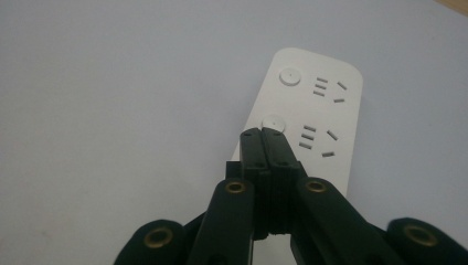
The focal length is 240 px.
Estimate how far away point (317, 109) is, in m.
0.157
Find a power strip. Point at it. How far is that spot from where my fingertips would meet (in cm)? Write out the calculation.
Where the fingertips would meet: pixel (252, 146), depth ≈ 11.2 cm
Power strip: pixel (306, 106), depth ≈ 15.7 cm
Ahead = object depth - fingertip depth = 15.7 - 11.2 = 4.5 cm
Right of the fingertips ≈ 3.9 cm
Down from the fingertips ≈ -2.3 cm
Distance = √(ahead² + right² + down²) = √(4.5² + 3.9² + (-2.3)²) = 6.4 cm
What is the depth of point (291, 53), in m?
0.179
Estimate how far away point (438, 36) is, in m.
0.248
